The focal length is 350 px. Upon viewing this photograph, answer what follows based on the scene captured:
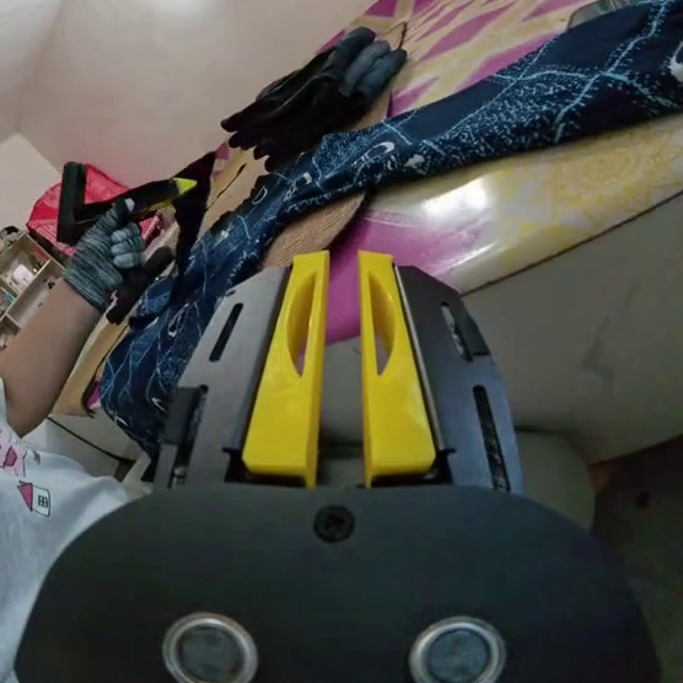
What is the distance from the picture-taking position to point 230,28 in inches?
65.23

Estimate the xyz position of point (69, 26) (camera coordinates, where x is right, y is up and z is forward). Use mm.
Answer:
(-2384, 2441, 1538)

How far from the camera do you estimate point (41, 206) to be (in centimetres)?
240.8

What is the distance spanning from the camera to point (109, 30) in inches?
63.81

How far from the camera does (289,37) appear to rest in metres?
1.69

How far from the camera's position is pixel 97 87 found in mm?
2068

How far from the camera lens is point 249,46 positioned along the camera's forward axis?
1761mm

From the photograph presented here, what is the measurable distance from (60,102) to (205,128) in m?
1.76

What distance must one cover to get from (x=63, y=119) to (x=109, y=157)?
27.90 inches

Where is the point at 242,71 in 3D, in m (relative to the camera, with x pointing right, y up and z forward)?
(-0.740, 1.888, 1.928)

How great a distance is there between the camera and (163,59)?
6.109 feet

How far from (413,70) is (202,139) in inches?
100.72

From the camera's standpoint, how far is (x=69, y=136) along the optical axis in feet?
8.28

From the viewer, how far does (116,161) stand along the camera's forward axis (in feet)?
8.97

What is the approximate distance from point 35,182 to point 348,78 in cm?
418.4

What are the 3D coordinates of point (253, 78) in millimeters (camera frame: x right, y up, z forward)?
(-657, 1847, 1962)

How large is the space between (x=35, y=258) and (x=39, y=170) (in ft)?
3.82
